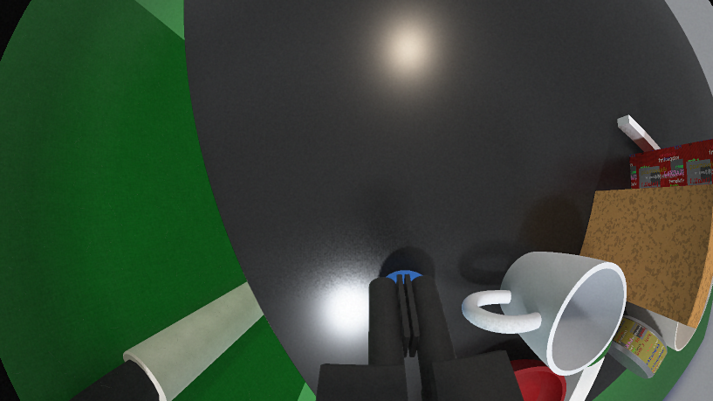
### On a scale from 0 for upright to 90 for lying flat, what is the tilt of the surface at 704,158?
0°

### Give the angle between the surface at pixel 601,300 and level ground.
88°

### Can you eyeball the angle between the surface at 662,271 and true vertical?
0°

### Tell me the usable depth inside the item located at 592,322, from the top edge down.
6.9 centimetres

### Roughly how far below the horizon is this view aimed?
85°

